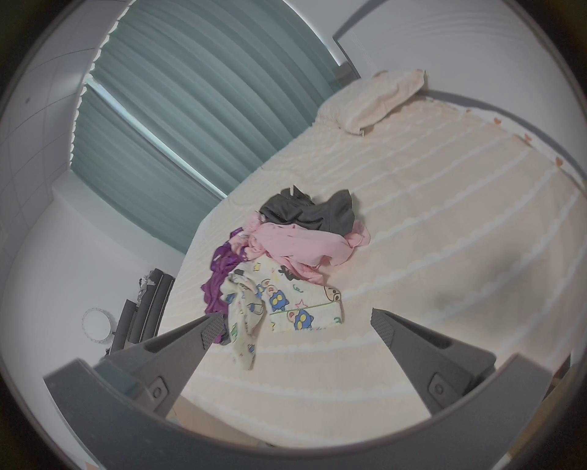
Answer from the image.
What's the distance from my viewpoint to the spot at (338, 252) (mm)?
Approximately 268mm.
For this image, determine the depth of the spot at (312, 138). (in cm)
Looks like 78.5cm.
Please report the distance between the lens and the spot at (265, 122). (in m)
It's 1.255m away.
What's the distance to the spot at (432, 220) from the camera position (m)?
I'd estimate 0.212m.
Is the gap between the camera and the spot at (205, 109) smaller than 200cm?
yes
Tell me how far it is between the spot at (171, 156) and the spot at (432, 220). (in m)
About 2.034m, straight-line.
